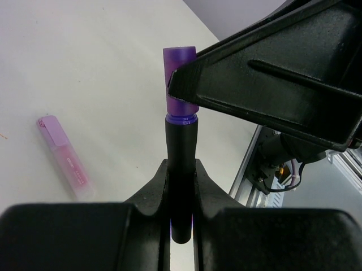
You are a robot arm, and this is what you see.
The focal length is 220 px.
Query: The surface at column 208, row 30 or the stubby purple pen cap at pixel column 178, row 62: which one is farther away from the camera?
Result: surface at column 208, row 30
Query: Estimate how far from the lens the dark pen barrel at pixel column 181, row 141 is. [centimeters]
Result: 10.6
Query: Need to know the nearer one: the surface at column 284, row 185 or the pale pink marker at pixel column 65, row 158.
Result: pale pink marker at pixel column 65, row 158
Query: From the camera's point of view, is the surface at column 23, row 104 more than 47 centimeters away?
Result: no
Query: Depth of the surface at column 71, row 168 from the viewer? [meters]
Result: 0.266
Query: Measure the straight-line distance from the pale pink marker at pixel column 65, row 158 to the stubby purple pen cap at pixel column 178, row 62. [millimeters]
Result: 230
